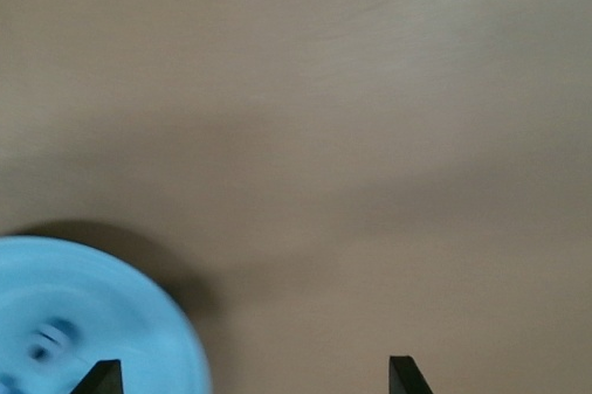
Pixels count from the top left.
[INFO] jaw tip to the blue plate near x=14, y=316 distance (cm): 19.9
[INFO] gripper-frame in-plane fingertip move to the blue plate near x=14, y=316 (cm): left: 15.9 / down: 2.7
